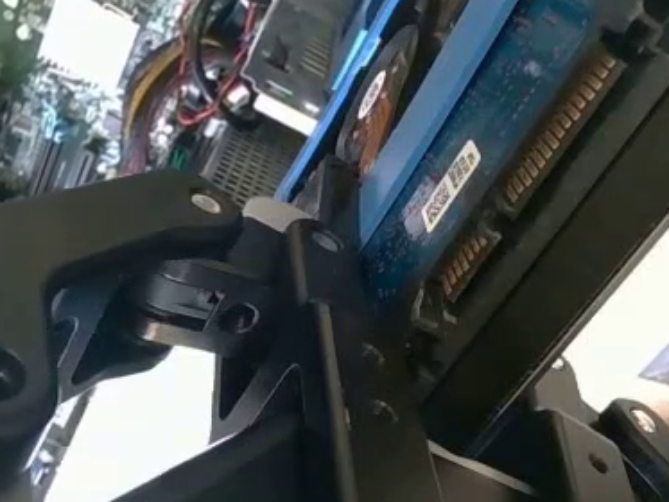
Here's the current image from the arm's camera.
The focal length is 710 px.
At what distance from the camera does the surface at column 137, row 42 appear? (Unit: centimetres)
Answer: 40.5 centimetres
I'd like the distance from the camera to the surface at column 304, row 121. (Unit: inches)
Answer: 11.1 inches
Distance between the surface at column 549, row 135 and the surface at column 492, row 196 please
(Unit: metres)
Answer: 0.013 metres
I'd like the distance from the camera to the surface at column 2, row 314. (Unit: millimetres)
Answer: 76 millimetres
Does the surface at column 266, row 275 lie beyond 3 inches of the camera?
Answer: yep
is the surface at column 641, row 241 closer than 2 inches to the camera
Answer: nope
